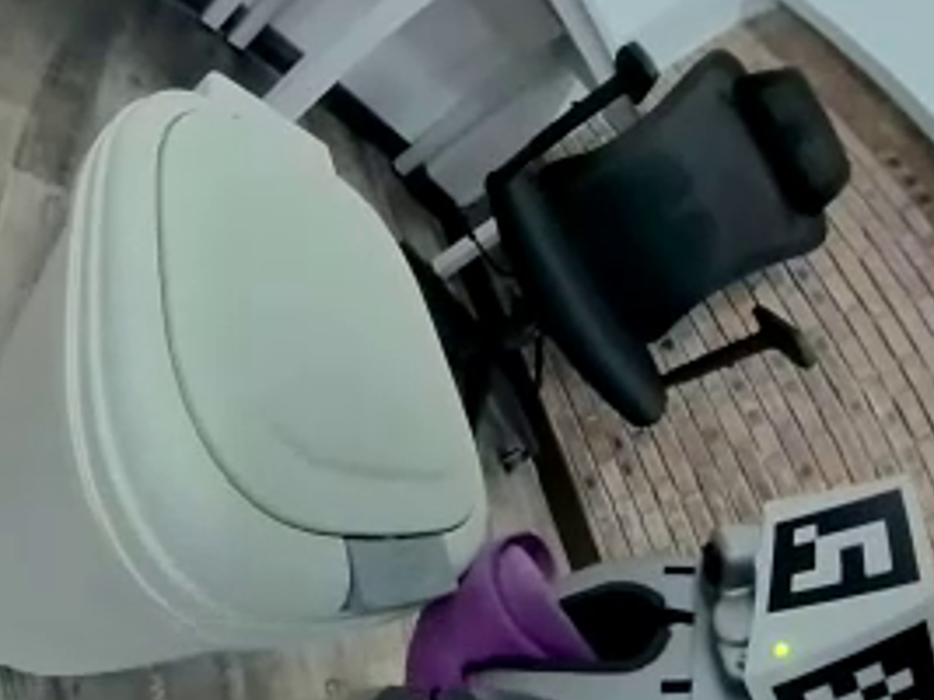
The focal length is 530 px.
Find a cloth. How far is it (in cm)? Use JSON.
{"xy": [491, 610], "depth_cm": 22.3}
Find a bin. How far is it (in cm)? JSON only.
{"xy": [250, 379], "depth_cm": 18.0}
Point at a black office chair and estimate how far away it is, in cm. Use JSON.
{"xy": [666, 225], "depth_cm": 109.8}
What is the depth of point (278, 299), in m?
0.213
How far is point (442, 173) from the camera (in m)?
1.773
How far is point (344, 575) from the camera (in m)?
0.181
